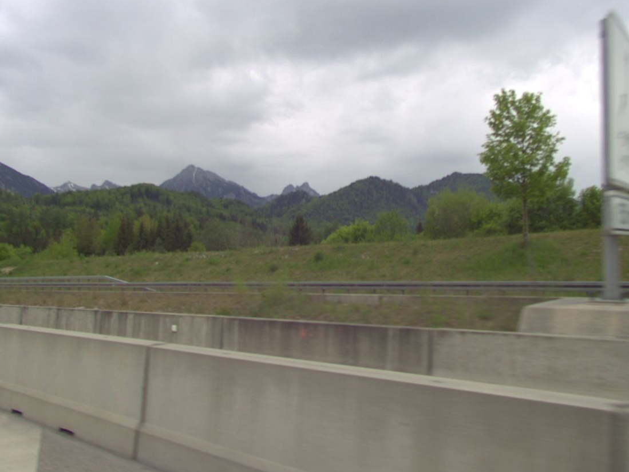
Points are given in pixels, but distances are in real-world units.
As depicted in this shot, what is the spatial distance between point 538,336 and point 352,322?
2563 mm

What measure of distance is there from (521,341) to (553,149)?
68.6 ft

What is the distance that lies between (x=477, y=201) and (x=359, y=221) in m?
7.93

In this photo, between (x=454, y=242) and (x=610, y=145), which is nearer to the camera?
(x=610, y=145)

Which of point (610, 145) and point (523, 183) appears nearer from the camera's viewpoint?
point (610, 145)

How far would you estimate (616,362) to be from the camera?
513 centimetres

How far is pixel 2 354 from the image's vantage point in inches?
256

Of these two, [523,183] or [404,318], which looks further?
[523,183]

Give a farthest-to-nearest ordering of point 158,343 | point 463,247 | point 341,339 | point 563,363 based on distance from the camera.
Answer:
1. point 463,247
2. point 158,343
3. point 341,339
4. point 563,363

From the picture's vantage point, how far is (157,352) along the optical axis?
9.33 meters

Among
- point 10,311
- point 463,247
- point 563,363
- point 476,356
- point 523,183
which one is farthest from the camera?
point 463,247

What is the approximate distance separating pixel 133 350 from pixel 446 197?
2830 centimetres

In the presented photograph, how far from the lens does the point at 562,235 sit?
88.5 ft

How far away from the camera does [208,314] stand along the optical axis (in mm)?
9350

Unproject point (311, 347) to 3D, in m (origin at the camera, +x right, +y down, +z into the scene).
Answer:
(-0.04, 1.43, 7.41)

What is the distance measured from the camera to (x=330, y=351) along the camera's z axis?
717cm

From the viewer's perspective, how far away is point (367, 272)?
29.7 m

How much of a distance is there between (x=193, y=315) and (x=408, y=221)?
3055cm

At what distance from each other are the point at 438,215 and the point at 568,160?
9.38 m

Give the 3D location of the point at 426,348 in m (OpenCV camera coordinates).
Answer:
(1.25, 1.22, 6.32)

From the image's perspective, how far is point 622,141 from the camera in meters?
5.57

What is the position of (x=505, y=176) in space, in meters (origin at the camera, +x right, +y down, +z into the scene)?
(8.21, -2.48, 24.98)

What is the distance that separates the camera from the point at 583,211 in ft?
98.3
